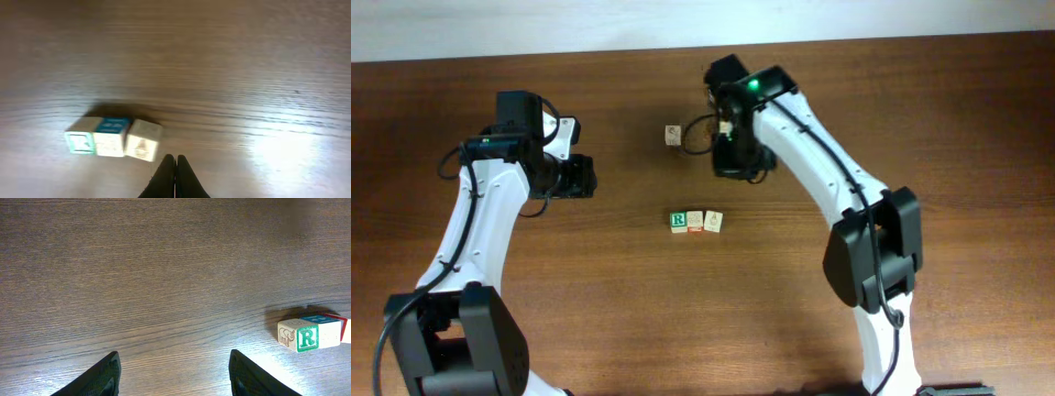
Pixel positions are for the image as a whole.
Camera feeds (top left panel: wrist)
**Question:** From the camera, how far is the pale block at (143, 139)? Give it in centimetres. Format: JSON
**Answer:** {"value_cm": 18}

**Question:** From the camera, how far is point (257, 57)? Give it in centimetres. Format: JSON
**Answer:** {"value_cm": 16}

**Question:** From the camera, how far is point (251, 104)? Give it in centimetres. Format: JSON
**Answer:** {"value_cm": 18}

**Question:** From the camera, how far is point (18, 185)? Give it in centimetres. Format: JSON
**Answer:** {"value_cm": 28}

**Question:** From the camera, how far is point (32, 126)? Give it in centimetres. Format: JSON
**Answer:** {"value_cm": 23}

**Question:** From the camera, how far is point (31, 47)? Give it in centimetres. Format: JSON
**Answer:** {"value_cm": 18}

